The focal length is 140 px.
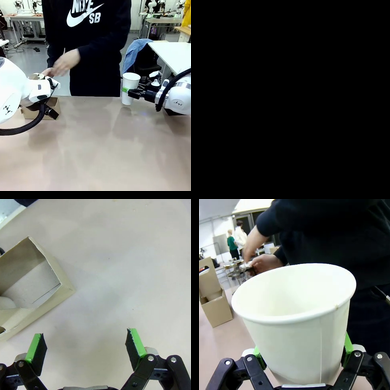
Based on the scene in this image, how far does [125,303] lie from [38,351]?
16.4cm

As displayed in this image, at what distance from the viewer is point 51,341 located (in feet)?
0.79

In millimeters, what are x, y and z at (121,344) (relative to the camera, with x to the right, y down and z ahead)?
(46, 85, 232)

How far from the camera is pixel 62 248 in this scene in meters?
0.25

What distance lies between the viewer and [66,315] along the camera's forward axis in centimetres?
24.2

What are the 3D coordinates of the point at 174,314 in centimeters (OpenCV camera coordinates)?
(14.3, 3.6, 23.1)

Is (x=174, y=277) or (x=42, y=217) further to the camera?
(x=42, y=217)

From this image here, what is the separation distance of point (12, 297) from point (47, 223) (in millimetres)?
166

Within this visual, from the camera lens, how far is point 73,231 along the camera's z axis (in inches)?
10.02

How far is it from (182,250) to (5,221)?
69.20 inches

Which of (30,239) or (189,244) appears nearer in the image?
(30,239)

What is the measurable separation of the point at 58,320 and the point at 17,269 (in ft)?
0.37

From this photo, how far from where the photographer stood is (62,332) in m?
0.24

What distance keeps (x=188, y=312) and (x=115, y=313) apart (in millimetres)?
139

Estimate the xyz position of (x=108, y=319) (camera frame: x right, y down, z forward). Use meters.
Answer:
(0.022, 0.041, 0.237)

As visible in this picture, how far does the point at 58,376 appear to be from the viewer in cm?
23.3

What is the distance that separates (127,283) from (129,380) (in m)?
0.19

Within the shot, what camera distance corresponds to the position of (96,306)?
241mm

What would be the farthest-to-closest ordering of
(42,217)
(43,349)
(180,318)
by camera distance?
1. (42,217)
2. (180,318)
3. (43,349)

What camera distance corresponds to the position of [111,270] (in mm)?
244

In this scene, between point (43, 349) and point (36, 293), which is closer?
point (43, 349)

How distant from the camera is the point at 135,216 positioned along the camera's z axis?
0.820 ft

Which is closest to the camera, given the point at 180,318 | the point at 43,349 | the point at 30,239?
the point at 43,349
